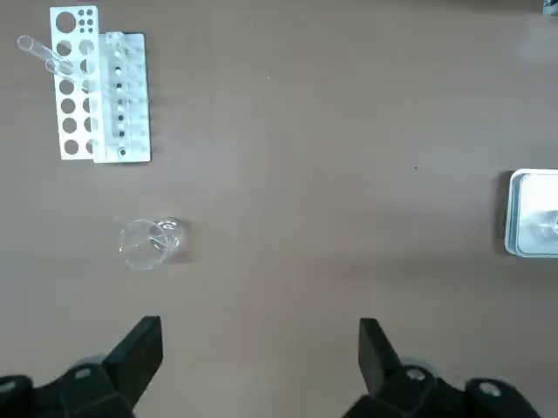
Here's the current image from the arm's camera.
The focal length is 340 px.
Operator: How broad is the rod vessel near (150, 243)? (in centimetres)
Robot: That'd be about 8.7 centimetres.
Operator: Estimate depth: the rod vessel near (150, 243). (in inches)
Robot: About 24.4 inches from the camera.
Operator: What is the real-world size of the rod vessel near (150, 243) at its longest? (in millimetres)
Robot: I make the rod vessel near (150, 243) about 123 millimetres.
